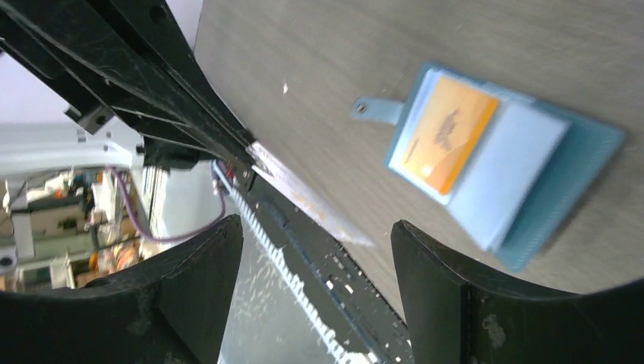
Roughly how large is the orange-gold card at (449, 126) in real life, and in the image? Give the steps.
True size ≈ 8.5 cm
Edge pixels: (423, 180), (471, 85)
Size in the image = √((471 - 423)² + (180 - 85)²) = 106 px
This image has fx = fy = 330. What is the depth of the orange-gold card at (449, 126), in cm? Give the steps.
Depth = focal length × true size / size in the image = 330 × 8.5 / 106 = 26.5 cm
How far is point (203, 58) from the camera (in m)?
0.633
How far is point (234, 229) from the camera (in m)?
0.130
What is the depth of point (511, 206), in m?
0.208
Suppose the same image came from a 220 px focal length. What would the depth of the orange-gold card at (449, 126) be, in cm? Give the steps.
Depth = focal length × true size / size in the image = 220 × 8.5 / 106 = 17.6 cm
